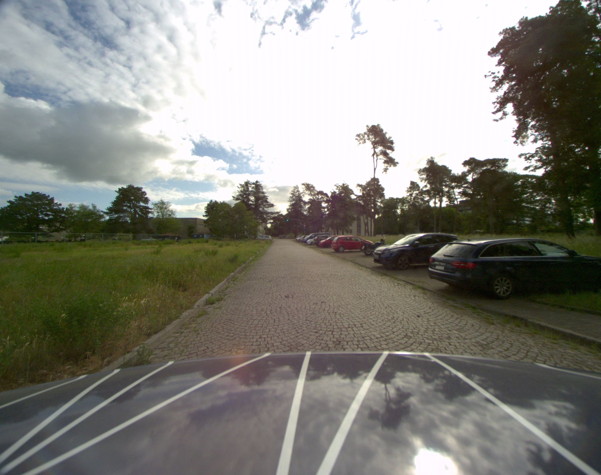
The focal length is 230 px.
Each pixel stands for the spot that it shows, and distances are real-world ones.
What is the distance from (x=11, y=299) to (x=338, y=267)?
10.5m

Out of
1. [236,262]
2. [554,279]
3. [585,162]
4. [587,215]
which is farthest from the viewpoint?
[587,215]

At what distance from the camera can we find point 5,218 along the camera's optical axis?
239 feet

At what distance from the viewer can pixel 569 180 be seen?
19.1m

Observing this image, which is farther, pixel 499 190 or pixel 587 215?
pixel 499 190

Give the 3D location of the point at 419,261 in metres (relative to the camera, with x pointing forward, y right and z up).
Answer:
(9.88, 5.27, -1.04)

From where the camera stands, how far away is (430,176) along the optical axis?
56.0 meters

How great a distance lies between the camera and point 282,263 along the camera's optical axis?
43.9ft

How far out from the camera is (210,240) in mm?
44619

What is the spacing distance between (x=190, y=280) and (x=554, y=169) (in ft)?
90.6

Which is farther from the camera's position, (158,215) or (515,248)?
(158,215)

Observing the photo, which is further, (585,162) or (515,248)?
(585,162)

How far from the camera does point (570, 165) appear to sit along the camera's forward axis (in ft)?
58.7

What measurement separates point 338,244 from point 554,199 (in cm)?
1895

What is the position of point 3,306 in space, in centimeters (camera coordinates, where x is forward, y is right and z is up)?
(494, -606, -142)

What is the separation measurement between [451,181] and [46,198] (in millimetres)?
123461

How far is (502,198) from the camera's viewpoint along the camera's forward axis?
49070mm

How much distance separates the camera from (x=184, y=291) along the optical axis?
6.46m

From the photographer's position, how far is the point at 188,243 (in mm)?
38161

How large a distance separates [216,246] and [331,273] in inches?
1025

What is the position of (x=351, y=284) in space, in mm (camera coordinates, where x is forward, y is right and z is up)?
(7664, 1753, -1597)

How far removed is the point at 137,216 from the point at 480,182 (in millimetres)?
97625

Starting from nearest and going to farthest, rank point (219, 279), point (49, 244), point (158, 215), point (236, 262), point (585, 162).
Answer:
1. point (219, 279)
2. point (236, 262)
3. point (585, 162)
4. point (49, 244)
5. point (158, 215)
